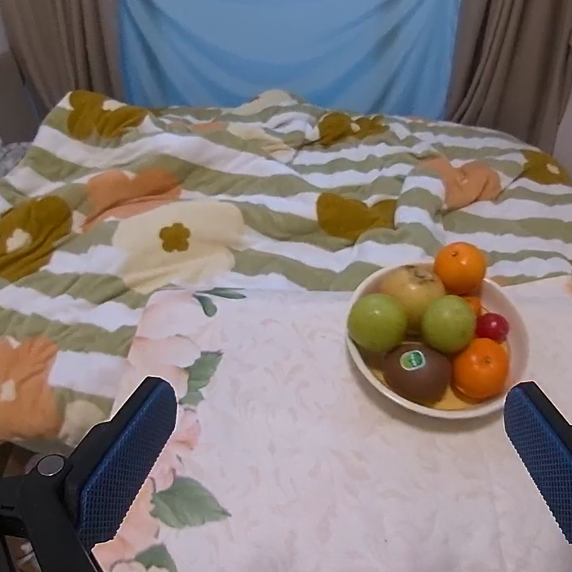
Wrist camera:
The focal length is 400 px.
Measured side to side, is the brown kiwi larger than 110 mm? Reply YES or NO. NO
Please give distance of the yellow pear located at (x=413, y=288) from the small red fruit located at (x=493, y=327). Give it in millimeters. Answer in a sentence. The 3D distance between the yellow pear and the small red fruit comes to 93 mm.
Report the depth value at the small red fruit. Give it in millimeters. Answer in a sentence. The camera depth at the small red fruit is 379 mm.
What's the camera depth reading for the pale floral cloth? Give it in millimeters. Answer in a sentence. Along the camera's viewing axis, the pale floral cloth is 295 mm out.
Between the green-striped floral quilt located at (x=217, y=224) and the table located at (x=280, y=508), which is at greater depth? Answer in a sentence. Between the green-striped floral quilt and the table, the more distant from the lens is the green-striped floral quilt.
